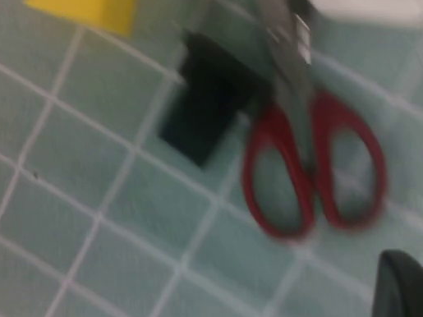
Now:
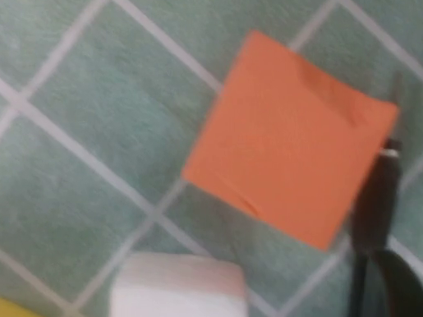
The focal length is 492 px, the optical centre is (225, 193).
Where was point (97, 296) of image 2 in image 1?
out of view
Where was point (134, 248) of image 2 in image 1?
out of view
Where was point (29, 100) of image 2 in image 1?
out of view
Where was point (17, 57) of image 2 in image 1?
out of view
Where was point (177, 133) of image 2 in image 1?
out of view
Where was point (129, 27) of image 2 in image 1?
out of view
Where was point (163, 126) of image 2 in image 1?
out of view
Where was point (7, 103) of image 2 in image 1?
out of view
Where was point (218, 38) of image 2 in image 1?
out of view
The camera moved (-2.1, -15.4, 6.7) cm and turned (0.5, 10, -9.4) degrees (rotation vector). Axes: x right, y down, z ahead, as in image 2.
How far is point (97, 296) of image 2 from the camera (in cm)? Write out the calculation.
In image 1: out of view, so can't triangulate
Estimated depth ≈ 14.9 cm
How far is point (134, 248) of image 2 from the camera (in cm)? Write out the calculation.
In image 1: out of view, so can't triangulate
Estimated depth ≈ 14.6 cm
